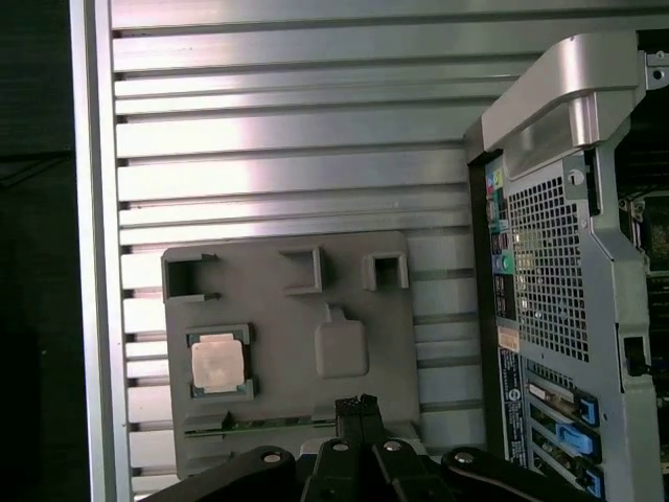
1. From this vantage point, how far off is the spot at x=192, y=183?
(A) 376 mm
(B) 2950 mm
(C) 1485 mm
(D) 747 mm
(A)
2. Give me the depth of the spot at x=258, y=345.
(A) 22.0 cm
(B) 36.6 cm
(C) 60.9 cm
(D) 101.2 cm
(B)
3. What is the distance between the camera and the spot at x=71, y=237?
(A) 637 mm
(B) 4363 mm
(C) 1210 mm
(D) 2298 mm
(C)
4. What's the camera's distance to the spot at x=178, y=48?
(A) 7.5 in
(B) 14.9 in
(B)
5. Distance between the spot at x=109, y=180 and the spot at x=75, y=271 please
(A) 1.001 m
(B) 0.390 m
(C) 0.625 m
(A)
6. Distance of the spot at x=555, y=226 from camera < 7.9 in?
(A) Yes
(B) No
(B)
